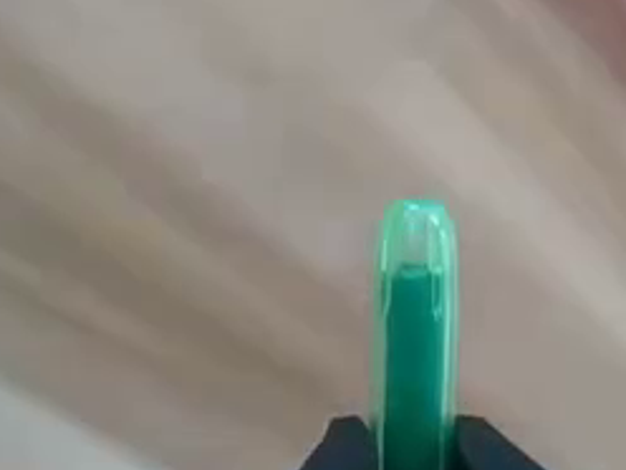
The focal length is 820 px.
From the viewpoint of this photo, the spot at pixel (137, 251) is 16.3 cm away.
Between the spot at pixel (49, 329) and the spot at pixel (475, 16), the distance is 11.3 cm.
The spot at pixel (420, 94) lies at a distance from the spot at pixel (157, 82) of about 5.7 cm.
Between the spot at pixel (614, 16) and the spot at pixel (157, 82), the more distant from the lens is the spot at pixel (614, 16).
